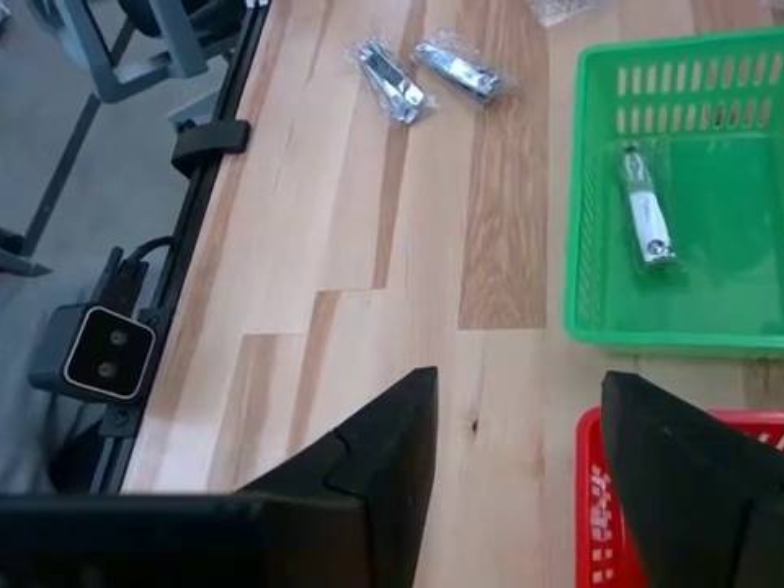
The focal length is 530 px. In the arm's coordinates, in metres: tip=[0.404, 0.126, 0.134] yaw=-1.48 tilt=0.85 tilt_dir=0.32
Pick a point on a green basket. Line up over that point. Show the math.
Green basket: pixel (735, 103)
Where the gripper would land: (574, 479)
Error right in the image ≈ 0.097 m
Error up in the image ≈ 0.175 m
Image right, in the arm's axes = (cos(yaw), sin(yaw)) = (cos(-1.48), sin(-1.48)) = (0.091, -0.996)
Image up, in the arm's axes = (-sin(yaw), cos(yaw)) = (0.996, 0.091)
Move = error right * image right + error up * image up = 0.097 * (0.091, -0.996) + 0.175 * (0.996, 0.091) = (0.183, -0.081) m
Goal = tip + move = (0.404, 0.126) + (0.183, -0.081) = (0.587, 0.045) m
Distance to move = sqrt(0.183^2 + (-0.081)^2) = 0.200 m
Lined up before moving (within 0.02 m)? 0.200 >= 0.02, so no
